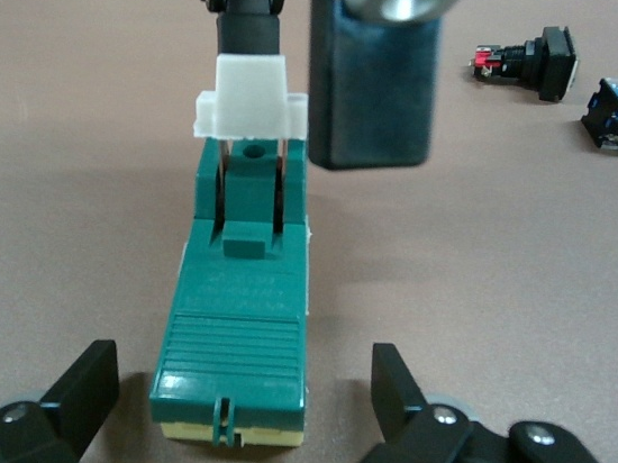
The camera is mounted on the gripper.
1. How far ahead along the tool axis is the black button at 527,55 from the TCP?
14.9 cm from the fingertips.
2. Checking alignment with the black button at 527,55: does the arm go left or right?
Right!
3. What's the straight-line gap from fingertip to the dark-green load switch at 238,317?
My estimate: 3.9 cm.
